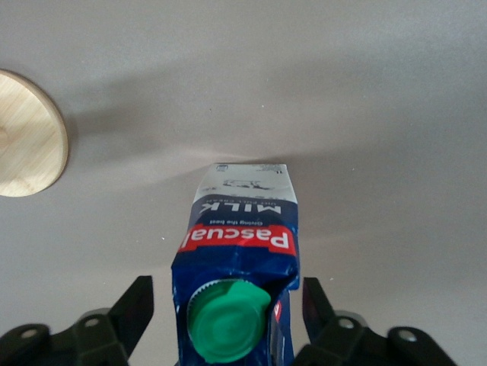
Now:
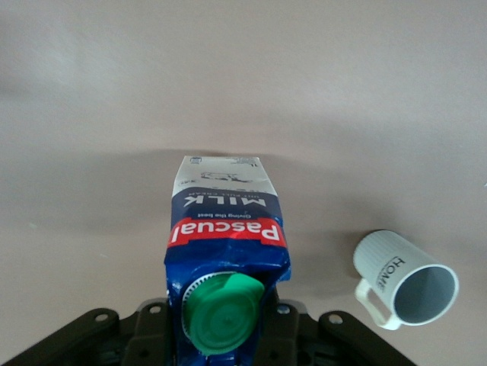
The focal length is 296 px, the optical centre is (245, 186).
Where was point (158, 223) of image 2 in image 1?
[388, 231]
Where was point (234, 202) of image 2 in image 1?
moved
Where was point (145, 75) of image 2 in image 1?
[354, 68]
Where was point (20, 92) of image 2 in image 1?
[229, 131]
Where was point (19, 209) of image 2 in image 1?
hidden
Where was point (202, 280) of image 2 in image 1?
moved
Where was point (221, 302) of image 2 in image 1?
moved
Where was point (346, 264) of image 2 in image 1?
out of view
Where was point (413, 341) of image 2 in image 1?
out of view
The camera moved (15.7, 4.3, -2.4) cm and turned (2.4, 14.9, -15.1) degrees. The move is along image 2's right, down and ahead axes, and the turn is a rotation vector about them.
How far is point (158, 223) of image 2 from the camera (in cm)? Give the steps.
Match in image 1: (388, 231)
Lens distortion: small
Corrected for the turn = (388, 231) rotated by (-2.4, -14.9, 15.1) degrees = (287, 263)
Shift in x = 287 − 158 = 129 px
Pixels from centre = 287 − 245 = 42 px
Depth = (focal length × move right − pixels from centre × move ahead) / shift = (296 × 15.7 − 42 × (-2.4)) / 129 = (4647.2 − (-100.8)) / 129 = 4748 / 129 = 36.8 cm
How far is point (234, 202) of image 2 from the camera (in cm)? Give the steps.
Match in image 1: it moved, so can't triangulate
Depth by eye ≈ 16.7 cm
